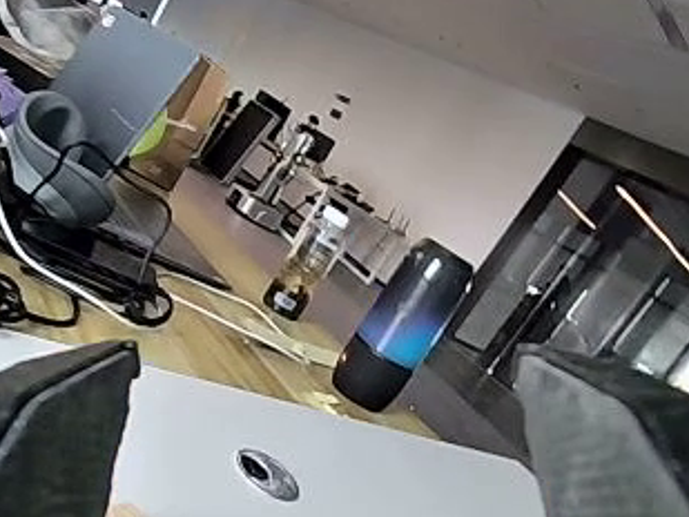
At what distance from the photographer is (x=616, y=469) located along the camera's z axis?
6.9 centimetres

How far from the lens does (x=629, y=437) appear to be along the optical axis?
67 mm

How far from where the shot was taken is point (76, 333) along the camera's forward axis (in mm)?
552

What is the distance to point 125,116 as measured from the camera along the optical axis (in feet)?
2.750

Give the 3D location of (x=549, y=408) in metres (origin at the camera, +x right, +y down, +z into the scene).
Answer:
(0.027, 0.020, 0.087)

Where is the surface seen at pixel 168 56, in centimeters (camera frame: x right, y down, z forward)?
(-21.4, -24.1, 85.5)

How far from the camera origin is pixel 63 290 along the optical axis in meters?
0.609

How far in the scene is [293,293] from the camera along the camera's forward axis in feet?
3.322

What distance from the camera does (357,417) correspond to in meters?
0.803

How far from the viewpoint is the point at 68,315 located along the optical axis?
572 millimetres

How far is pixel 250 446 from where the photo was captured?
535mm

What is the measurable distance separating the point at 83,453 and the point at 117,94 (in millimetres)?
868

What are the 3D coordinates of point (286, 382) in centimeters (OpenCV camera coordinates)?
(-6.7, 14.1, 75.8)
